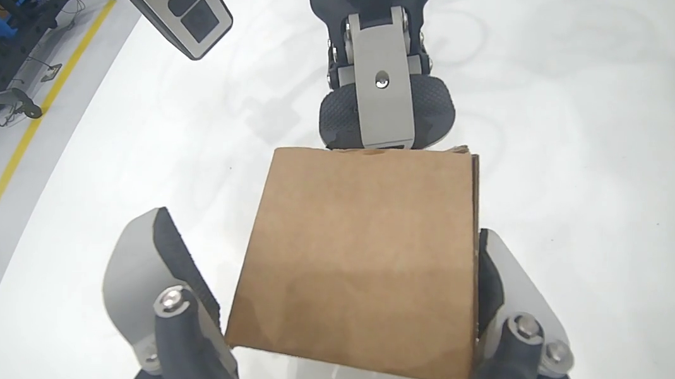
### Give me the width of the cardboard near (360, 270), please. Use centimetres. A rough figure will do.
8 cm

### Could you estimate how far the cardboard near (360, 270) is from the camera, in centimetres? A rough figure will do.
10 cm

